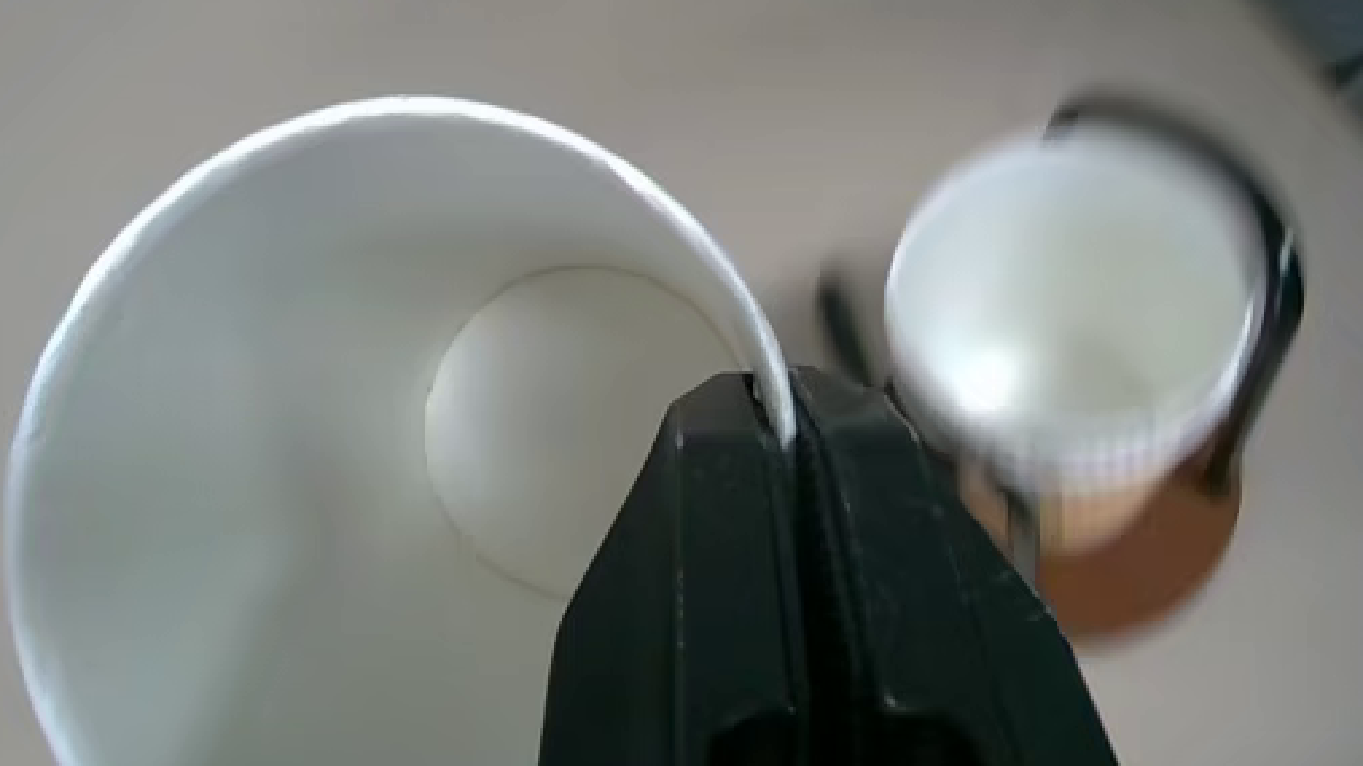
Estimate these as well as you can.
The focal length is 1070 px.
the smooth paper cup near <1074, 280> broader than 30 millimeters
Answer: yep
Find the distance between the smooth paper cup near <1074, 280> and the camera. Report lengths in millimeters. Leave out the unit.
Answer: 247
